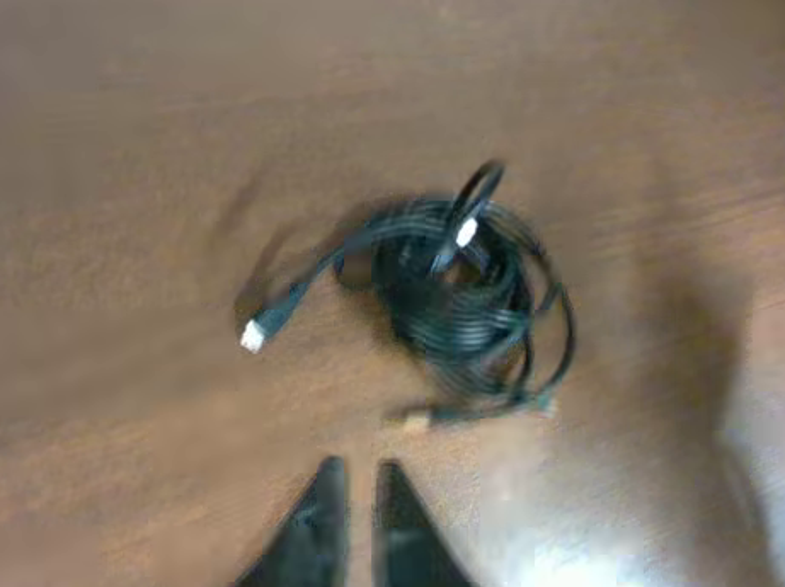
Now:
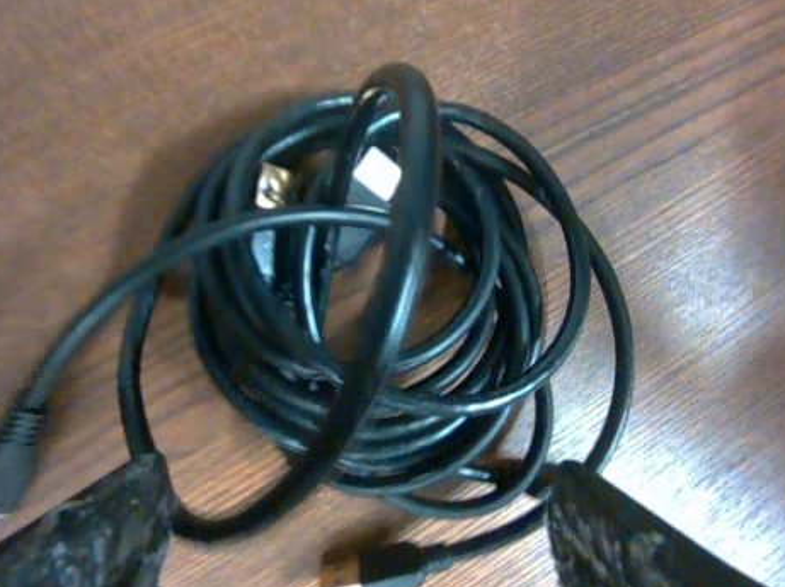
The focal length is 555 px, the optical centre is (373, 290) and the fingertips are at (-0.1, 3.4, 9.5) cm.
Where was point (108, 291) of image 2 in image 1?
[337, 248]
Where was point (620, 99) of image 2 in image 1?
[575, 231]
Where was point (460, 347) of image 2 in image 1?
[497, 296]
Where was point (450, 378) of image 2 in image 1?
[491, 304]
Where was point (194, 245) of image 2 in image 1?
[384, 229]
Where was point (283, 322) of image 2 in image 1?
[415, 269]
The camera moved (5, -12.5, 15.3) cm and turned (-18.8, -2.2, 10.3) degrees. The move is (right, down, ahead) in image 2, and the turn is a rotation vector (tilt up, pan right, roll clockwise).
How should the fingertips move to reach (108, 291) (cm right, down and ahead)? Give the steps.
In image 1: (337, 248)
Lens distortion: small
Corrected for the turn = (337, 248) rotated by (18.8, 2.2, -10.3) degrees = (332, 60)
Parallax in y = 60 − 291 = -231 px
Pixels from centre = 60 − 290 = -230 px
Depth = (focal length × move down − pixels from centre × move ahead) / parallax = (555 × (-12.5) − (-230) × 15.3) / (-231) = (-6937.5 − (-3519)) / (-231) = -3418.5 / (-231) = 14.8 cm
Right of the camera = (x − centre x) × depth / focal length = (108 − 373) × 14.8 / 555 = -7.1 cm
Down from the camera = (y − centre y) × depth / focal length = (291 − 290) × 14.8 / 555 = 0.0 cm
From the fingertips = (right, down, depth) − fingertips = (-7.1, 0.0, 14.8) − (-0.1, 3.4, 9.5) = (-7.0, -3.4, 5.3) cm
If I closed now, would that point be between the fingertips? no
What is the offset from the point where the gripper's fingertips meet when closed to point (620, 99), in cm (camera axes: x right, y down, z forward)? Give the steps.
In image 1: (575, 231)
Lens distortion: small
Corrected for the turn = (575, 231) rotated by (18.8, 2.2, -10.3) degrees = (590, -13)
Parallax in y = -13 − 99 = -112 px
Pixels from centre = -13 − 290 = -303 px
Depth = (focal length × move down − pixels from centre × move ahead) / parallax = (555 × (-12.5) − (-303) × 15.3) / (-112) = (-6937.5 − (-4635.9)) / (-112) = -2301.6 / (-112) = 20.6 cm
Right of the camera = (x − centre x) × depth / focal length = (620 − 373) × 20.6 / 555 = 9.2 cm
Down from the camera = (y − centre y) × depth / focal length = (99 − 290) × 20.6 / 555 = -7.1 cm
From the fingertips = (right, down, depth) − fingertips = (9.2, -7.1, 20.6) − (-0.1, 3.4, 9.5) = (9.3, -10.5, 11.1) cm
If I closed now, would that point be between the fingertips? no
